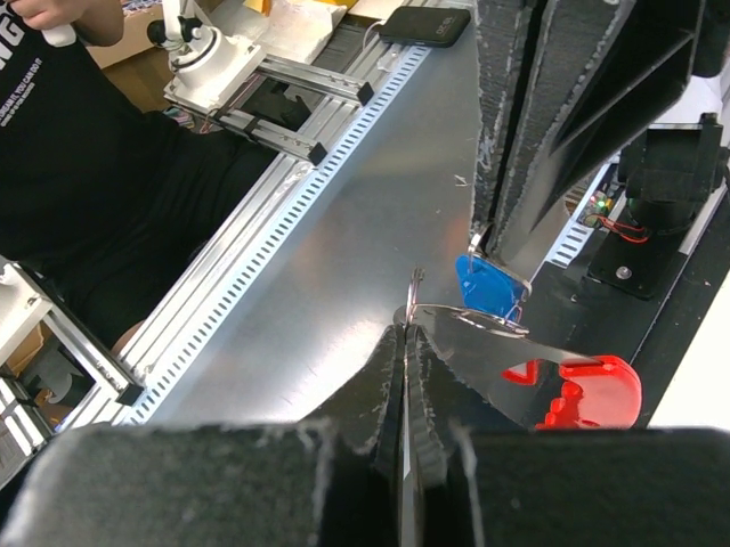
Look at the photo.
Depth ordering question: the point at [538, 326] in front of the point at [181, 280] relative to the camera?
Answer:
Yes
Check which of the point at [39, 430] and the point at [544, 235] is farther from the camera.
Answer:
The point at [39, 430]
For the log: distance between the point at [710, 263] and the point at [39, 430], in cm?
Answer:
Roughly 85.8 cm
